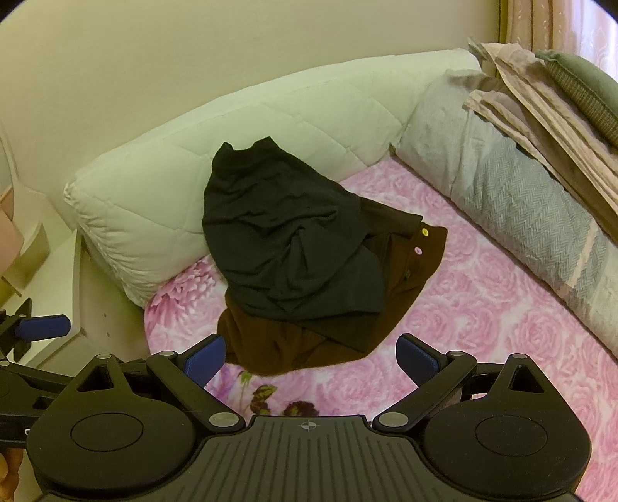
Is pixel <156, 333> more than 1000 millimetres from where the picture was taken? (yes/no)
No.
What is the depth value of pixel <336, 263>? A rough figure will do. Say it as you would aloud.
Four hundred ninety-three millimetres.
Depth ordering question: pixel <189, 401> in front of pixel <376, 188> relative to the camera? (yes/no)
Yes.
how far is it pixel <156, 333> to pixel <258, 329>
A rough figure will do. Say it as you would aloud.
Two hundred fifty-two millimetres.
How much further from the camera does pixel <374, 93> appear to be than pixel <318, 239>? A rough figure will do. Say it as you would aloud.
Eighty-eight millimetres.
